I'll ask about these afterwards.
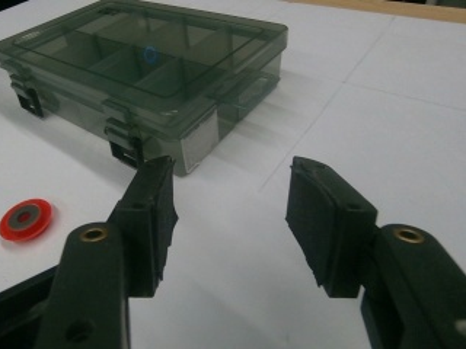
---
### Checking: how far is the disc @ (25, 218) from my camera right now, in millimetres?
168 millimetres.

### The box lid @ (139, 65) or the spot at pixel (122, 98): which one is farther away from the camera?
The box lid @ (139, 65).

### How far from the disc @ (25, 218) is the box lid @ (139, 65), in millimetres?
142 millimetres.

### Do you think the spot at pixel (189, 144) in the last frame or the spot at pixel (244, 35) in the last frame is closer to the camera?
The spot at pixel (189, 144) in the last frame.

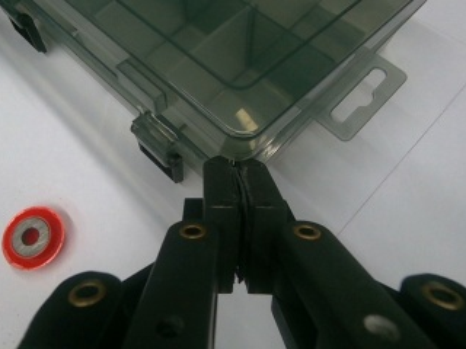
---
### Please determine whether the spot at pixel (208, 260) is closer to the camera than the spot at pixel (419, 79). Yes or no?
Yes.

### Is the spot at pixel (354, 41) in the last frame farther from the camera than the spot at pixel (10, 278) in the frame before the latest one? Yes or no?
No.

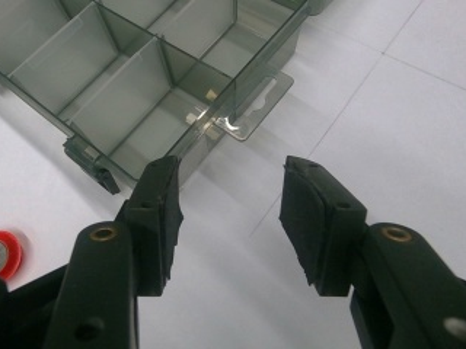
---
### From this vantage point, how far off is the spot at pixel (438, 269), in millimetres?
61 millimetres.

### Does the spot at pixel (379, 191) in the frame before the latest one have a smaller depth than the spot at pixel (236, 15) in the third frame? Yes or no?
Yes.

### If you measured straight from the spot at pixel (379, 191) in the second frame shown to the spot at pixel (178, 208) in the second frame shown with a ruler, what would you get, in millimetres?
95 millimetres.

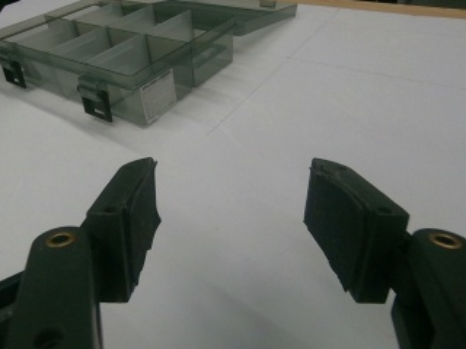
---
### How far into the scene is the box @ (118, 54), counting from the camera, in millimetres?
238 millimetres.

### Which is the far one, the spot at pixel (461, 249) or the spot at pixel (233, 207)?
The spot at pixel (233, 207).

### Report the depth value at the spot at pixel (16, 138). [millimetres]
224 millimetres.

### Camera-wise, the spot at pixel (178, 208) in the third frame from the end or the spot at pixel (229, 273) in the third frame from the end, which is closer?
The spot at pixel (229, 273) in the third frame from the end.

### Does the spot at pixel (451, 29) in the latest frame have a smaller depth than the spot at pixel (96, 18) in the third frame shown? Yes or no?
No.

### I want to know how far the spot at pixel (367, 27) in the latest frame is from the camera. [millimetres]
351 millimetres.

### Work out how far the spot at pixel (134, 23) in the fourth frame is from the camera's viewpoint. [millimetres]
299 millimetres.

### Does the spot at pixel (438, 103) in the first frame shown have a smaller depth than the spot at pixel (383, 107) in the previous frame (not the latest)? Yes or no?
No.

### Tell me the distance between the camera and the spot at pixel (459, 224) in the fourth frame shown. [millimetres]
165 millimetres.

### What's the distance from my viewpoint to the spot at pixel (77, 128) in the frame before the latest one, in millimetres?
144 millimetres.

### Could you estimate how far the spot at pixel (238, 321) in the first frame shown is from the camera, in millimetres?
137 millimetres.

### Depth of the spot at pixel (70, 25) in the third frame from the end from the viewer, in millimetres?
144 millimetres.

